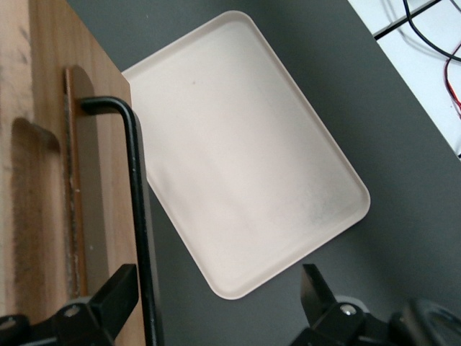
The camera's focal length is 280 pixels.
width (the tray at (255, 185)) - 26.7 centimetres
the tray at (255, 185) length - 38.0 centimetres
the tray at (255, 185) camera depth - 41.3 centimetres
